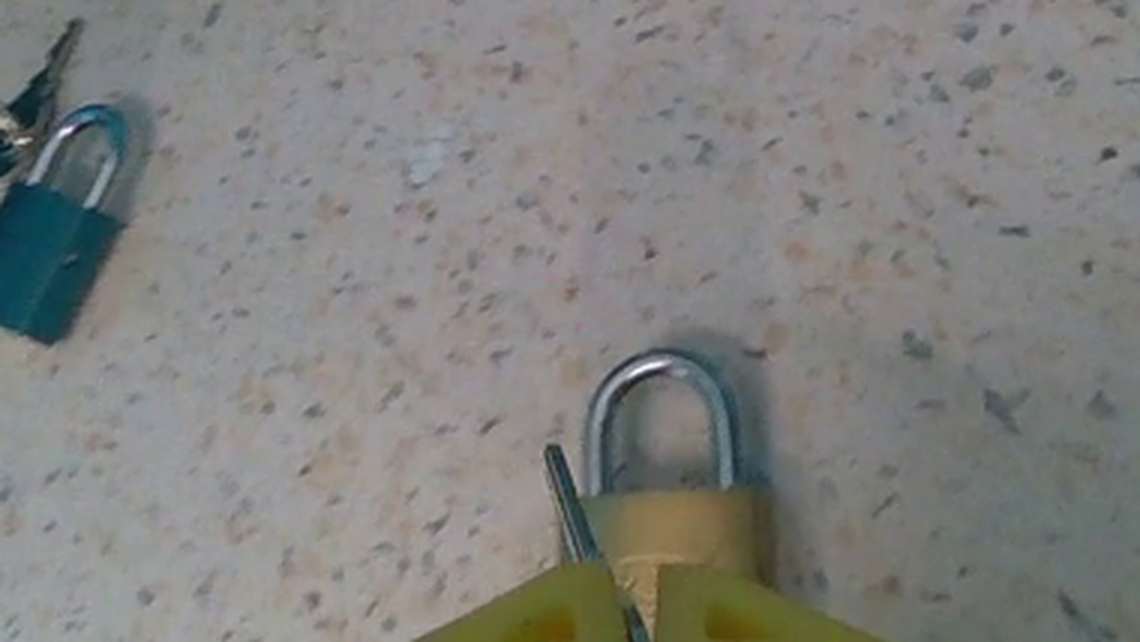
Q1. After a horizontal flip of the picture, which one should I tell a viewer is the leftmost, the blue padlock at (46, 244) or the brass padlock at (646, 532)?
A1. The brass padlock

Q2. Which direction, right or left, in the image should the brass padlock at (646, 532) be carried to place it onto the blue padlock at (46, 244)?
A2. Left

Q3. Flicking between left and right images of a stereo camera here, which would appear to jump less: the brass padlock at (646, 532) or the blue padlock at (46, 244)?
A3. The blue padlock

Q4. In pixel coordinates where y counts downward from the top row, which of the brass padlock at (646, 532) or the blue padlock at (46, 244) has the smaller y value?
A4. The blue padlock

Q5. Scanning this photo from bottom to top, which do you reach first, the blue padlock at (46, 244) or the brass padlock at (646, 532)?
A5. The brass padlock

